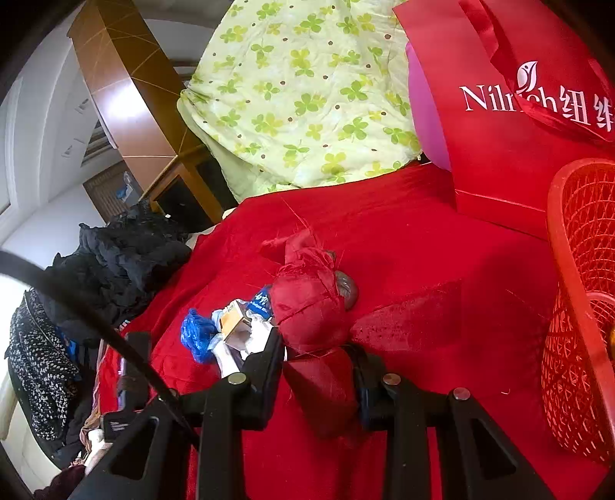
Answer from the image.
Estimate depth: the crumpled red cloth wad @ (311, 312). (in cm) 10.8 cm
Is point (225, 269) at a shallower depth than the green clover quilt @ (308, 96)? yes
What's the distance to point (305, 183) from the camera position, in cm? 81.8 cm
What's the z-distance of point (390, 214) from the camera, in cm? 42.4 cm
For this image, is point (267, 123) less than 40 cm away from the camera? no
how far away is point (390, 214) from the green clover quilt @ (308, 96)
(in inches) 27.6 in
